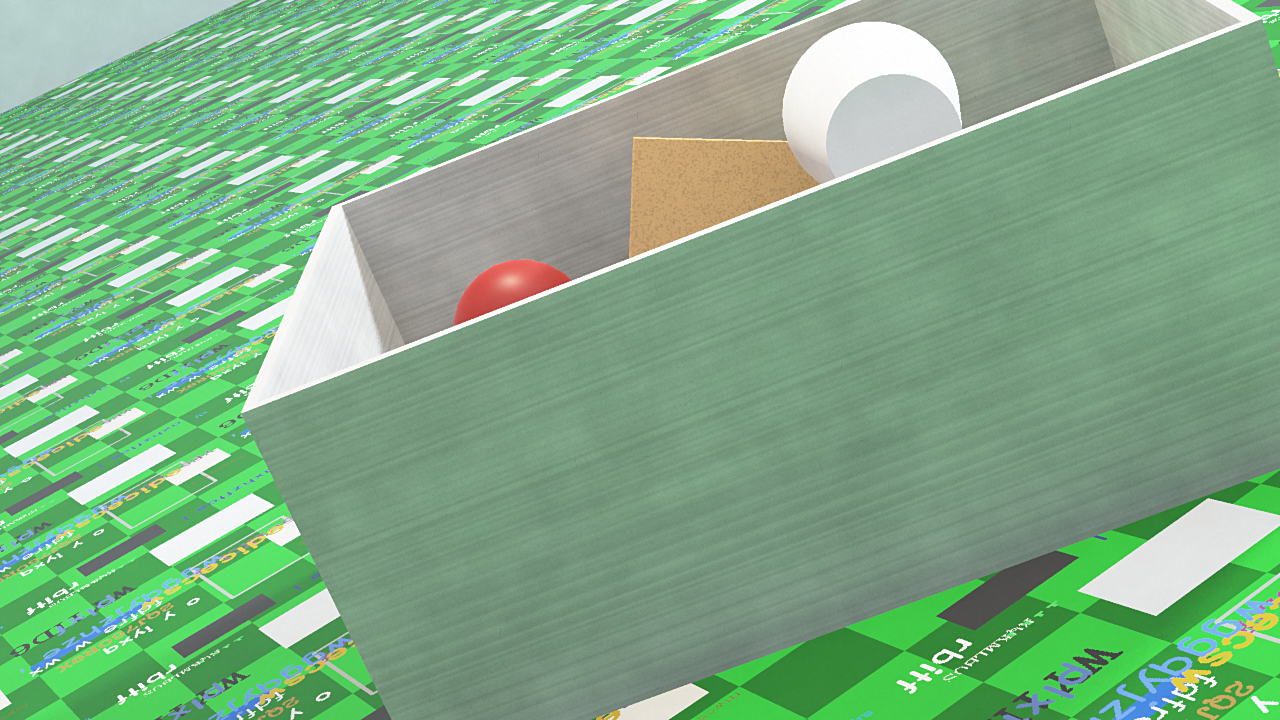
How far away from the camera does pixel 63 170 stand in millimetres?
2848

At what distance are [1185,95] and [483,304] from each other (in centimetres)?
31.5

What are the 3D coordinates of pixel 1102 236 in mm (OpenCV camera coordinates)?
(170, -46, 773)

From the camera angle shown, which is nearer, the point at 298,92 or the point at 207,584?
the point at 207,584

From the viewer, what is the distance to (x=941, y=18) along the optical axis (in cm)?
104.1

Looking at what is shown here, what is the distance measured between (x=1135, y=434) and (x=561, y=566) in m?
0.226

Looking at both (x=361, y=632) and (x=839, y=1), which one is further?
(x=839, y=1)

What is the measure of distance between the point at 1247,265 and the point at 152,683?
57.3 cm

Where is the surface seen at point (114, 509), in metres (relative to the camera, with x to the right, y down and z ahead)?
(-0.335, 0.095, 1.337)

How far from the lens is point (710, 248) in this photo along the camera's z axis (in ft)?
2.528

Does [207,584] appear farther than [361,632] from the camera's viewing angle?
Yes

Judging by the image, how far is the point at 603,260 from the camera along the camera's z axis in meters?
1.077

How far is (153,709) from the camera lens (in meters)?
1.014

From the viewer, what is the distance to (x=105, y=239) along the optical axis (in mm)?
2240

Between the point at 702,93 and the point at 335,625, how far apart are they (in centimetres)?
32.0

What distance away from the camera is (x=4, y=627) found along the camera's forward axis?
3.966ft

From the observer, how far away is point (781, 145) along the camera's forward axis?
36.22 inches
